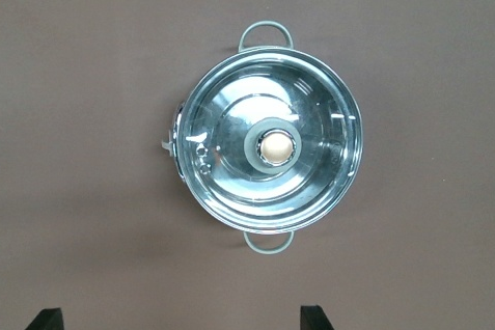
Relative to the hand, does the pot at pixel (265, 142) fall on the left or right?
Right

Given the gripper's current pointing direction, how far ahead of the fingertips is the pot?
31.8 cm

From the camera's perspective on the wrist, up or down to point at the pot?
Up

